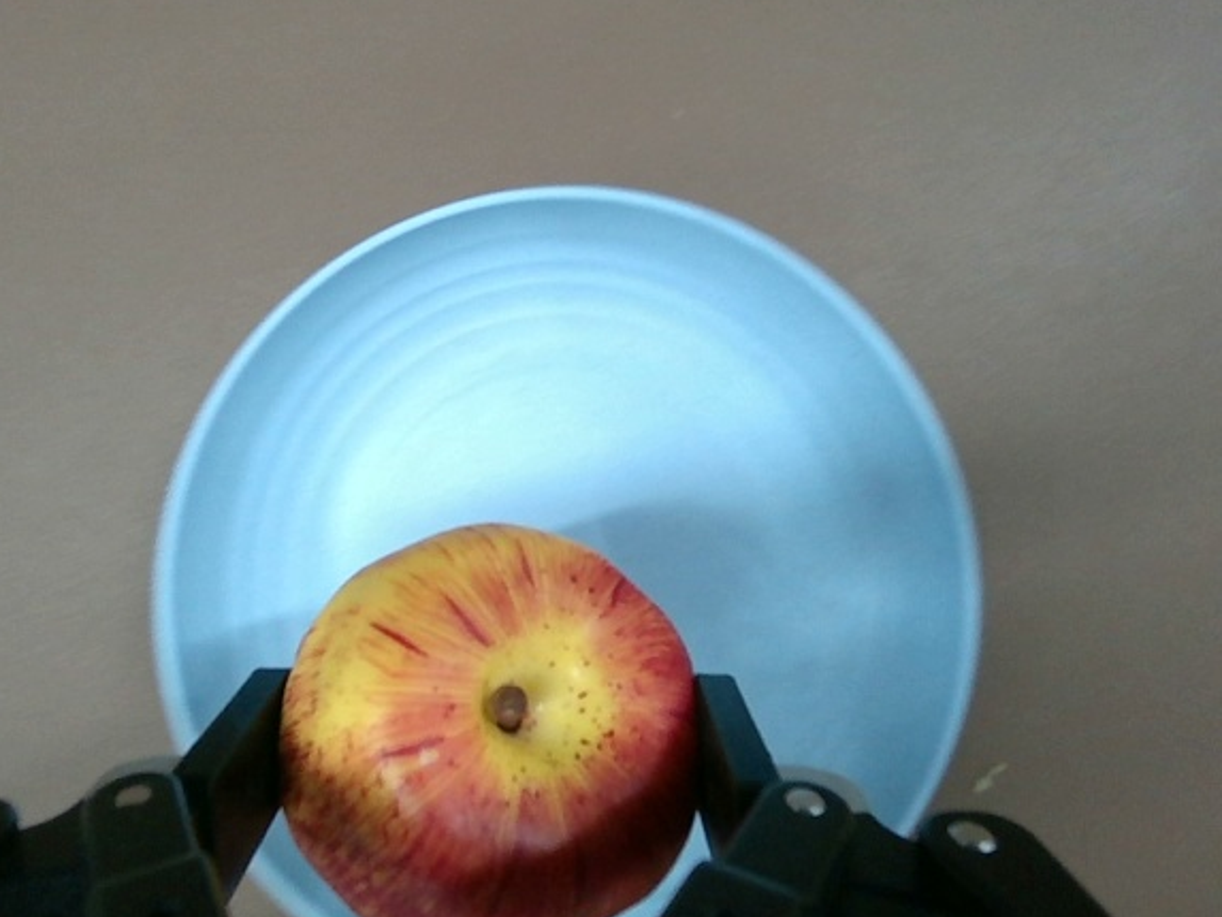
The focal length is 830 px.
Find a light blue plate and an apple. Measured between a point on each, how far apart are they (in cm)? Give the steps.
Light blue plate: pixel (613, 369), depth ≈ 22.6 cm
Apple: pixel (489, 721), depth ≈ 12.0 cm
Gap in the image plane ≈ 6.4 cm
Depth gap = 22.6 − 12.0 = 10.6 cm
Total distance = √(gap in the image plane² + depth gap²) = √(6.4² + 10.6²) = 12.4 cm
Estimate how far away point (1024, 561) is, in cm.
22.7
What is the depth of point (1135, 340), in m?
0.231
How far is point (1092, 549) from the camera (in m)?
0.227
